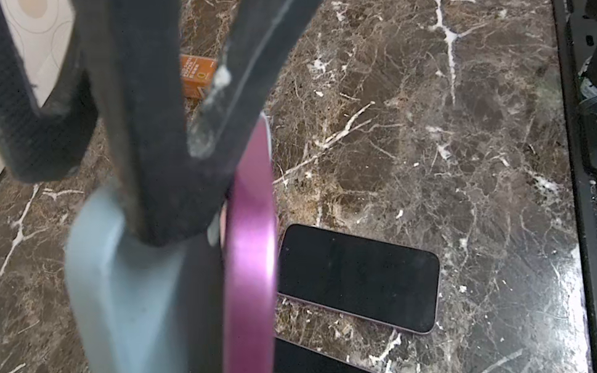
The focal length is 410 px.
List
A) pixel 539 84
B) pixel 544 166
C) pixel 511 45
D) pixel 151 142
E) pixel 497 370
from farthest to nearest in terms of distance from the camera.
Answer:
pixel 511 45 > pixel 539 84 > pixel 544 166 > pixel 497 370 > pixel 151 142

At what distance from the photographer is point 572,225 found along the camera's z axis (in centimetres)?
39.9

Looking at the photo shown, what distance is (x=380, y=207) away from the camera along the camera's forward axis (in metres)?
0.438

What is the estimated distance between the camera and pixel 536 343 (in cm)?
36.0

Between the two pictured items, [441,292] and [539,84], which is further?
[539,84]

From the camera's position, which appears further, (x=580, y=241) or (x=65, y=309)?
(x=65, y=309)

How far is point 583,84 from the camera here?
44.5 cm

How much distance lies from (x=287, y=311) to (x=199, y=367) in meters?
0.317

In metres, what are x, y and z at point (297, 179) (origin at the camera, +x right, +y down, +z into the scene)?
(-0.004, -0.008, 0.472)

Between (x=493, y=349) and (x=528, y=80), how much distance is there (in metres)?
0.273

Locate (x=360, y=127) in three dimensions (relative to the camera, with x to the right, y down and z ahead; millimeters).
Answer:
(68, -65, 491)

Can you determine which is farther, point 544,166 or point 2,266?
point 2,266

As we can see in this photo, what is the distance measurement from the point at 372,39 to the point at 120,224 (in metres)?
0.540

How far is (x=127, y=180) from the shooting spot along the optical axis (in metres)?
0.057

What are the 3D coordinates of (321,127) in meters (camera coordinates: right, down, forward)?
(0.024, -0.067, 0.500)

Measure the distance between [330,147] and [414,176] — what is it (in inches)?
3.78

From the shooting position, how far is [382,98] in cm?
50.5

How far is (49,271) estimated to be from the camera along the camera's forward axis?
18.55 inches

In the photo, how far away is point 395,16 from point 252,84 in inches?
21.68

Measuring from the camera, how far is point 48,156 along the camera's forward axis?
8.8 cm

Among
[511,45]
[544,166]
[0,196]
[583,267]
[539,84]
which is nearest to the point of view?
[583,267]

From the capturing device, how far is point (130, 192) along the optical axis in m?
0.058

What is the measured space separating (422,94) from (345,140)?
0.336ft
